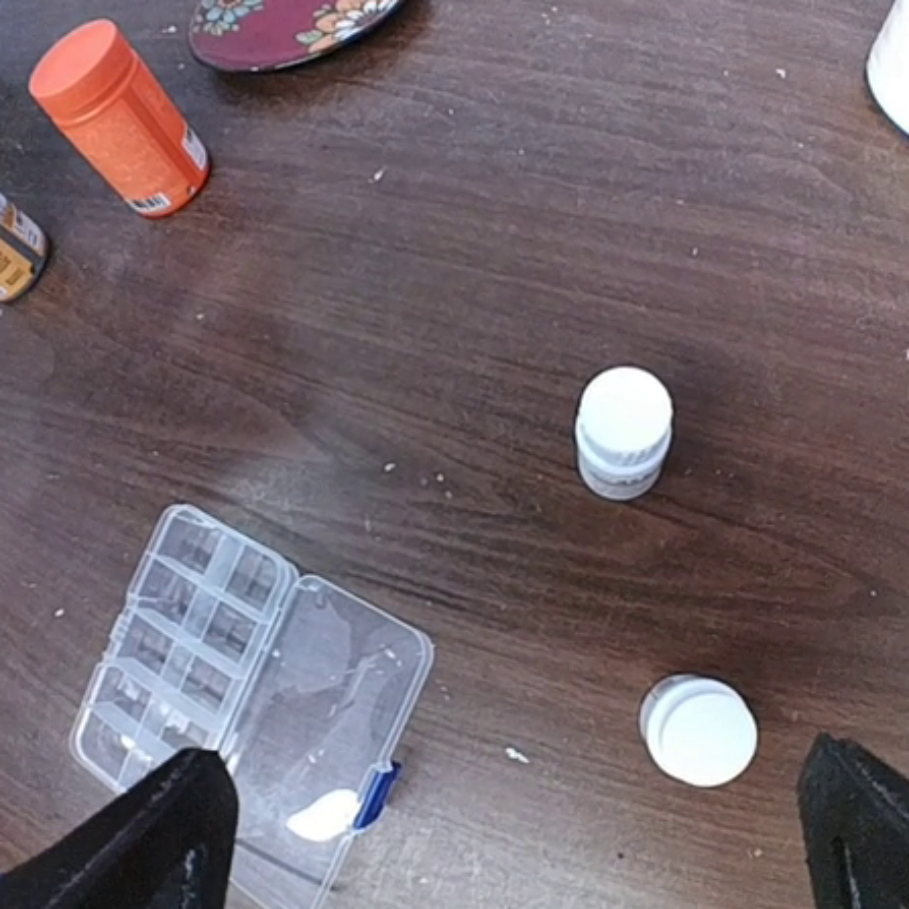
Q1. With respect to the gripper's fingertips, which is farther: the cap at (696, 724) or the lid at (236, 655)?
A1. the lid

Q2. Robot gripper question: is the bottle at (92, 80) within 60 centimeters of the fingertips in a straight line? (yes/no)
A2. yes

